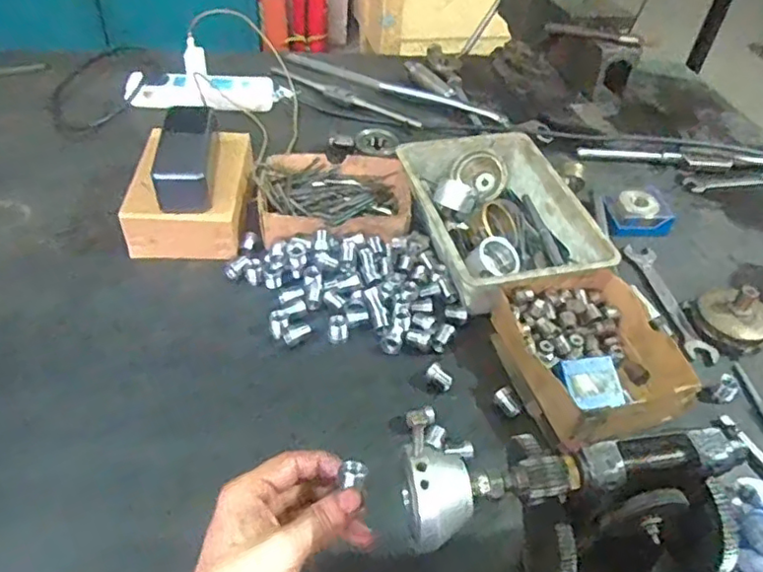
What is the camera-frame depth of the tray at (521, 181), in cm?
69.6
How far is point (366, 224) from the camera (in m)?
0.693
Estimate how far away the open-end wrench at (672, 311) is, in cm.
67.9
